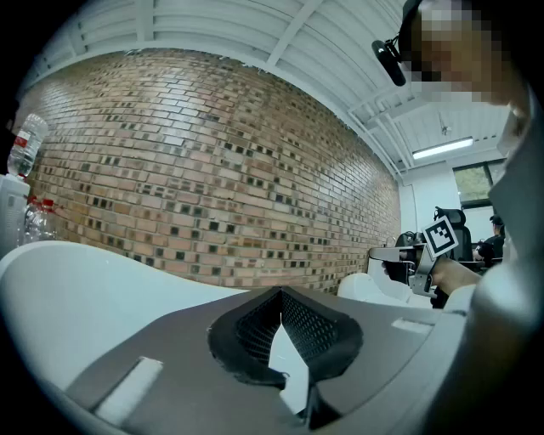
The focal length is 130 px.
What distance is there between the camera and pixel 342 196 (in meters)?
1.112

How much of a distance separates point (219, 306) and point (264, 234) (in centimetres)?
67.8

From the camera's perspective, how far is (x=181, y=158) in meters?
0.563

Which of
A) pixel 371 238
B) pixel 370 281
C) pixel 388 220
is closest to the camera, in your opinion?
pixel 370 281

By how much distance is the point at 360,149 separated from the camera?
4.791 feet

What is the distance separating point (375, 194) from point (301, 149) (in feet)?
4.395

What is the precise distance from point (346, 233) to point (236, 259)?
3.235ft

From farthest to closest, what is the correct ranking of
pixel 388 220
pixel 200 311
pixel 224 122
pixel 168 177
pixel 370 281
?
1. pixel 388 220
2. pixel 370 281
3. pixel 224 122
4. pixel 168 177
5. pixel 200 311

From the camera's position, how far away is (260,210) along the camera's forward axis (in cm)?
74.7

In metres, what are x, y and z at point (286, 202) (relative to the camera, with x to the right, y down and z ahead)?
(0.076, -0.094, 0.829)

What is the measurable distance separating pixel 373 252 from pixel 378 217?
5.712 ft

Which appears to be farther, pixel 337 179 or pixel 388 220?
pixel 388 220

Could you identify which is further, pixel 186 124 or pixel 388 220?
pixel 388 220

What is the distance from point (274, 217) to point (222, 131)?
629 millimetres

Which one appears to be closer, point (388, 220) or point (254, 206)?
point (254, 206)

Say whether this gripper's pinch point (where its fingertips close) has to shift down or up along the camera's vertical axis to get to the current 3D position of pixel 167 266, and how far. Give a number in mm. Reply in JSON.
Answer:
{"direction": "down", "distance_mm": 192}

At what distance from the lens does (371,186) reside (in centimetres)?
146.0

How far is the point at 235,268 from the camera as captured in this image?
2.149 ft

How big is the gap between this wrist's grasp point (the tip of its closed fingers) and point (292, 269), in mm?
777

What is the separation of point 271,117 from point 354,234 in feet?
4.276

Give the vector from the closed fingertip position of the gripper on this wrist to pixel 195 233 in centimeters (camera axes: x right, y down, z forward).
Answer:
(-40.6, 2.9, 47.1)

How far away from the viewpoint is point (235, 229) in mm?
676

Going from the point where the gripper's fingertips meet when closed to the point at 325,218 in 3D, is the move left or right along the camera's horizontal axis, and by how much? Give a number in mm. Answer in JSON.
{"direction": "right", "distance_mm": 406}

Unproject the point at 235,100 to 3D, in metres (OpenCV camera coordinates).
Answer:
(-0.283, -0.837, 0.710)

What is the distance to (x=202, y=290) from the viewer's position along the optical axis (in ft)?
1.741

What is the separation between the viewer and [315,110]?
1.087 meters

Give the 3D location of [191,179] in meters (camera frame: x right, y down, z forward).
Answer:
(-0.431, -0.195, 0.587)
